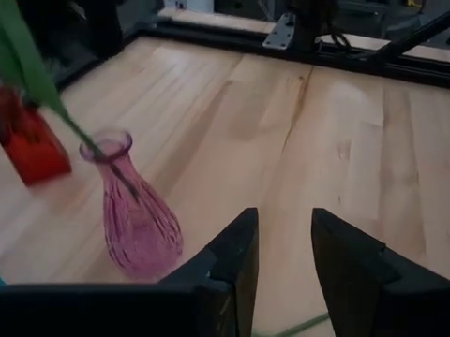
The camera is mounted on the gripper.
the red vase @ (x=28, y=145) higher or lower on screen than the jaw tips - higher
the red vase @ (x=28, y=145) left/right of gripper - left
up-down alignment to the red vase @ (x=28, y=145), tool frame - 3.2 cm down
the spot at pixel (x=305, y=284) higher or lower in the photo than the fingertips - lower
